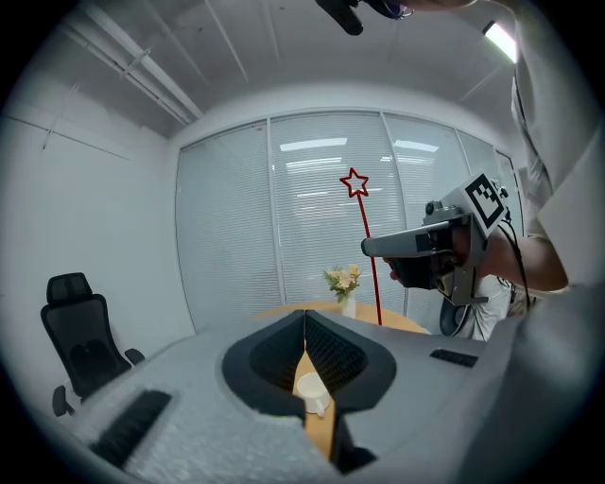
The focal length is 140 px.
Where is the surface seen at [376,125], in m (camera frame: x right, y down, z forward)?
(0.707, -1.098, 1.042)

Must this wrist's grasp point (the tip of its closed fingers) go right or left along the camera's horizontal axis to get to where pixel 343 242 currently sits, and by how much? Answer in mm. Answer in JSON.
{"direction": "right", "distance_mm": 320}

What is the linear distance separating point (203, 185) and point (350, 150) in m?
1.41

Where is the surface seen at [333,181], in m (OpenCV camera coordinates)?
(0.253, -0.478, 1.095)

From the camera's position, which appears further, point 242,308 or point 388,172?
point 242,308

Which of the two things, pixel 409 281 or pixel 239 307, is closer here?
pixel 409 281

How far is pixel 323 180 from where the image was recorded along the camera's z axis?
110.1cm

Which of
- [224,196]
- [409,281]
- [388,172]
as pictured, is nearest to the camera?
[409,281]

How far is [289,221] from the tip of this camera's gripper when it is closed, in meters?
1.05

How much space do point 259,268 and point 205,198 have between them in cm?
86.1

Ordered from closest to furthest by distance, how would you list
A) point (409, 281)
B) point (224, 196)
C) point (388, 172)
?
point (409, 281), point (388, 172), point (224, 196)

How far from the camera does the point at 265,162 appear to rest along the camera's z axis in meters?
1.14

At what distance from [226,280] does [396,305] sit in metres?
1.56

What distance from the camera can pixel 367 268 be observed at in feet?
3.58

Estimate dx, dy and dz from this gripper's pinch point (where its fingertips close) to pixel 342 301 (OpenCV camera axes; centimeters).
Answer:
(18.9, 24.0, 53.9)

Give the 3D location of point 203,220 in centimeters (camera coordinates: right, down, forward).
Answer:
(-94.2, -19.4, 120.8)

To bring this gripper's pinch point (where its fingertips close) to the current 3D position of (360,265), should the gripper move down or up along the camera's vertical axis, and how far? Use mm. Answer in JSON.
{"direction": "down", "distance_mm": 143}

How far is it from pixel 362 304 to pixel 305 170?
1116 mm

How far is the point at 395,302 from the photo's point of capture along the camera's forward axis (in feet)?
3.52

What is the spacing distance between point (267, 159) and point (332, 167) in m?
0.56

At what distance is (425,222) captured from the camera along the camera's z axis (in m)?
0.19

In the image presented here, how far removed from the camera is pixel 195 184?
1.21 metres

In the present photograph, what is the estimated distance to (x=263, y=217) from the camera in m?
1.15

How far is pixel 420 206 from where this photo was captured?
40.66 inches

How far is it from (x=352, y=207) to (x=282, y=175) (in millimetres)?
633

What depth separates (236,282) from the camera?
119.3 centimetres

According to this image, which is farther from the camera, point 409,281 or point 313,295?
point 313,295
